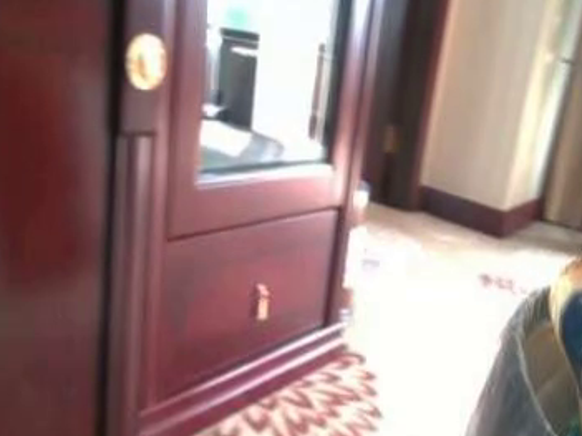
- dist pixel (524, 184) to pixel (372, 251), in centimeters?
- About 105.5 cm
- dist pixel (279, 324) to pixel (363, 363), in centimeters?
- About 25.7 cm
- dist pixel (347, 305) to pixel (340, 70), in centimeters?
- About 54.3 cm
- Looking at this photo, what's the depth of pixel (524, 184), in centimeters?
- About 267.4 cm
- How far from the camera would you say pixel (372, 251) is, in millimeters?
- About 2034 mm
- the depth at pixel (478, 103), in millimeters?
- About 2540 mm
